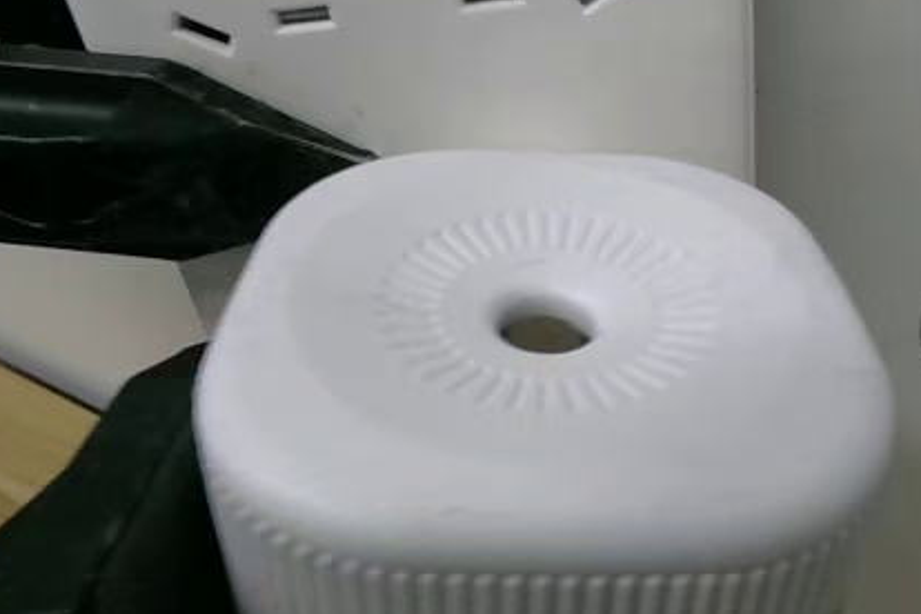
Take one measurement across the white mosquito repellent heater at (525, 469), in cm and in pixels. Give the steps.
Real span ≈ 5.1 cm
Opposite edges: (203, 469), (886, 469)
Apparent span = 886 - 203 = 683 px
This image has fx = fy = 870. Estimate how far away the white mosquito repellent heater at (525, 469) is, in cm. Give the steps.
Distance from the camera = focal length × real span / apparent span = 870 × 5.1 / 683 = 6.5 cm
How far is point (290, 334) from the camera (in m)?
0.070
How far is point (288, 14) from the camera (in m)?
0.112
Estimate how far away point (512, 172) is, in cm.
9.1
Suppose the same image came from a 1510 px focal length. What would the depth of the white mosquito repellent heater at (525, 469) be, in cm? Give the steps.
Distance from the camera = focal length × real span / apparent span = 1510 × 5.1 / 683 = 11.3 cm
